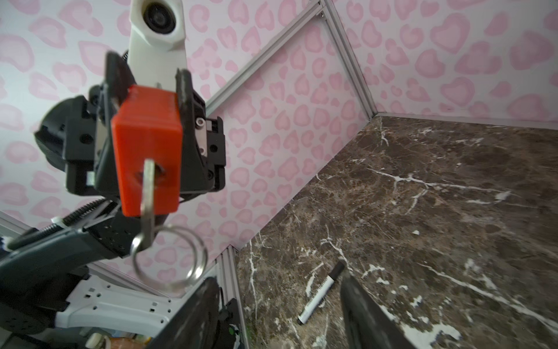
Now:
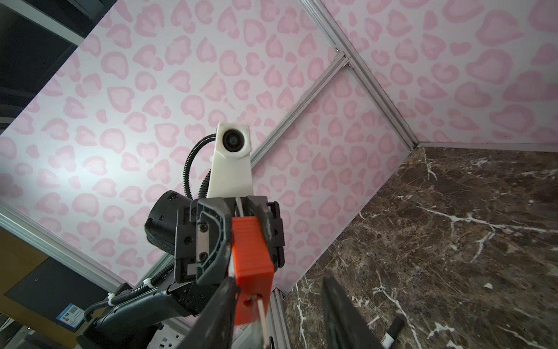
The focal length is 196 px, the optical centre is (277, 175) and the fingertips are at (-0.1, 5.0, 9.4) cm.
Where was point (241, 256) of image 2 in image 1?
[130, 110]
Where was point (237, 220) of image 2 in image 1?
[140, 87]
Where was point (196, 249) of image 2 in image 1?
[95, 147]
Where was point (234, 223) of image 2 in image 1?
[135, 88]
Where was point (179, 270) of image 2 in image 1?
[74, 178]
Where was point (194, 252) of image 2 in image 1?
[93, 152]
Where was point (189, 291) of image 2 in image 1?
[111, 227]
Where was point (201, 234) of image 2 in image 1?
[102, 127]
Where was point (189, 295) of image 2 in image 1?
[111, 232]
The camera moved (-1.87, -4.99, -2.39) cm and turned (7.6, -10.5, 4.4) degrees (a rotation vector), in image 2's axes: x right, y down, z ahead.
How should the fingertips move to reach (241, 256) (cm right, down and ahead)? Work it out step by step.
Match in image 1: (130, 110)
Lens distortion: small
Without the rotation = (130, 110) rotated by (-7.6, 10.5, -4.4) degrees = (180, 152)
Parallax in y = 152 - 256 = -104 px
Pixels from centre = 152 - 175 = -23 px
Depth = (focal length * move down - pixels from centre * move ahead) / parallax = (196 * (-4.99) - (-23) * (-2.39)) / (-104) = (-978.04 - 54.97) / (-104) = -1033.01 / (-104) = 9.9 cm
Right of the camera ~ -1.8 cm
Down from the camera ~ 3.9 cm
From the fingertips = (right, down, depth) - fingertips = (-1.8, 3.9, 9.9) - (-0.1, 5.0, 9.4) = (-1.7, -1.1, 0.5) cm
Between the fingers? maybe
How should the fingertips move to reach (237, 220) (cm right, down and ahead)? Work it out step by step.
Match in image 1: (140, 87)
Lens distortion: small
Without the rotation = (140, 87) rotated by (-7.6, 10.5, -4.4) degrees = (188, 131)
Parallax in y = 131 - 220 = -89 px
Pixels from centre = 131 - 175 = -44 px
Depth = (focal length * move down - pixels from centre * move ahead) / parallax = (196 * (-4.99) - (-44) * (-2.39)) / (-89) = (-978.04 - 105.16) / (-89) = -1083.2 / (-89) = 12.2 cm
Right of the camera ~ -2.5 cm
Down from the camera ~ 2.6 cm
From the fingertips = (right, down, depth) - fingertips = (-2.5, 2.6, 12.2) - (-0.1, 5.0, 9.4) = (-2.4, -2.4, 2.8) cm
Between the fingers? no
